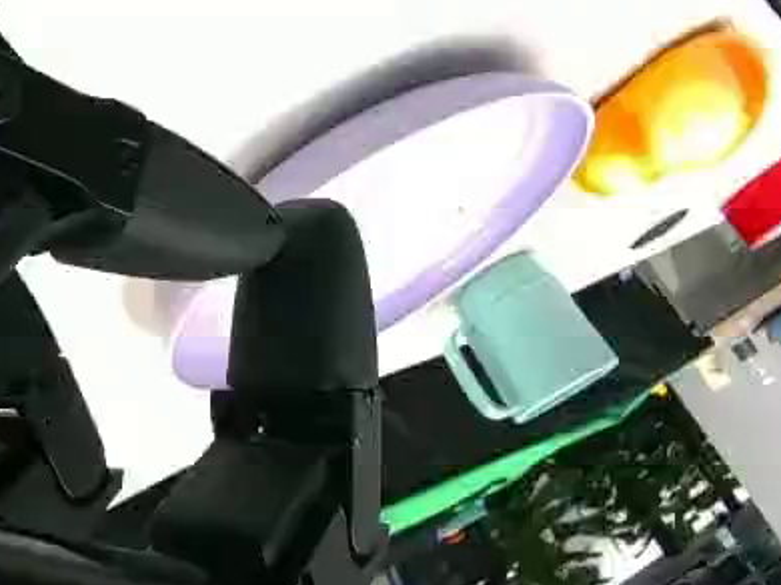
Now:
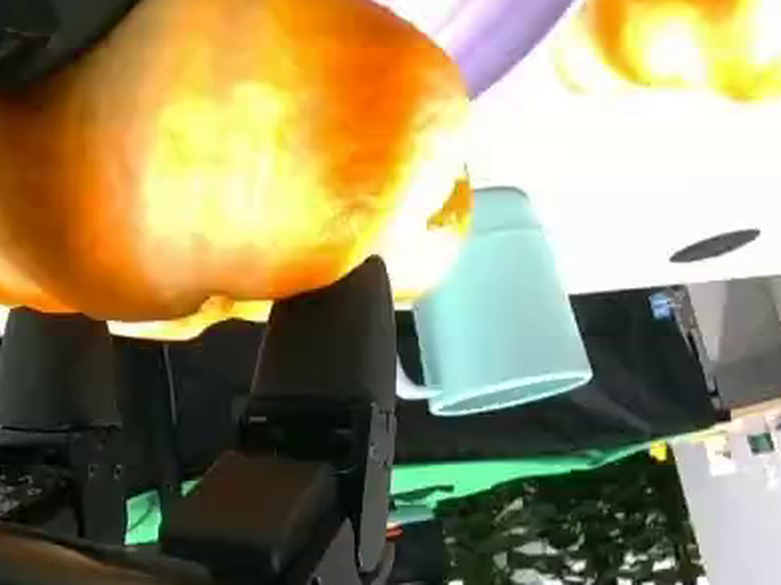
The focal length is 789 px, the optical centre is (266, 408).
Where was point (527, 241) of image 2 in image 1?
[546, 285]
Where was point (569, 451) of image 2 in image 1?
[593, 416]
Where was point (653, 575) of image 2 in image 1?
[692, 503]
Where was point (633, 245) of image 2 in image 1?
[602, 251]
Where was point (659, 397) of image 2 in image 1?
[650, 346]
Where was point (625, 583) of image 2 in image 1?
[669, 519]
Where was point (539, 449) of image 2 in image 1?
[568, 422]
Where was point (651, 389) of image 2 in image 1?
[642, 342]
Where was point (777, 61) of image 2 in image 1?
[680, 163]
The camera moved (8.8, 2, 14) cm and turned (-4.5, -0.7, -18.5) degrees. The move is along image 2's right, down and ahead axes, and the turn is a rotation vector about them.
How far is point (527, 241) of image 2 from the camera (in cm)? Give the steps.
Same point in image 1: (546, 285)
Lens distortion: small
Corrected for the turn = (546, 285) rotated by (4.5, 0.7, 18.5) degrees = (595, 320)
Shift in y = 320 - 241 = 79 px
Pixels from centre = 320 - 408 = -88 px
Depth = (focal length · move down - pixels from centre · move ahead) / shift = (789 · 2 - (-88) · 14) / 79 = (1578 - (-1232)) / 79 = 2810 / 79 = 35.6 cm
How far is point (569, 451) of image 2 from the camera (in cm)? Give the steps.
Same point in image 1: (593, 416)
Lens distortion: small
Corrected for the turn = (593, 416) rotated by (4.5, 0.7, 18.5) degrees = (594, 460)
Shift in x = 594 - 569 = 25 px
Pixels from centre = 594 - 266 = 328 px
Depth = (focal length · move right - pixels from centre · move ahead) / shift = (789 · 8.8 - 328 · 14) / 25 = (6943.2 - 4592) / 25 = 2351.2 / 25 = 94.0 cm
